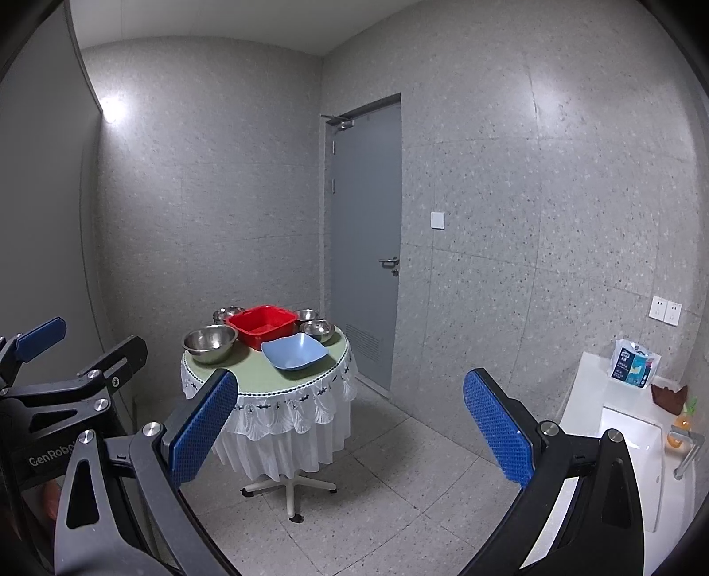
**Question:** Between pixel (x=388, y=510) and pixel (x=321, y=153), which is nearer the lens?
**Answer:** pixel (x=388, y=510)

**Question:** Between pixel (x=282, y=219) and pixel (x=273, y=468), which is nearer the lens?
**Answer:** pixel (x=273, y=468)

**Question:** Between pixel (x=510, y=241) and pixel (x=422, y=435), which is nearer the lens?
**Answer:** pixel (x=510, y=241)

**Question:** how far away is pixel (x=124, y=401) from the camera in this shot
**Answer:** 4.4 ft

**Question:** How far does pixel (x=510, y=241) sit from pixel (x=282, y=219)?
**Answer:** 5.5 ft

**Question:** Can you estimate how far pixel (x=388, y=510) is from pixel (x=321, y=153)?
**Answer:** 8.4 ft

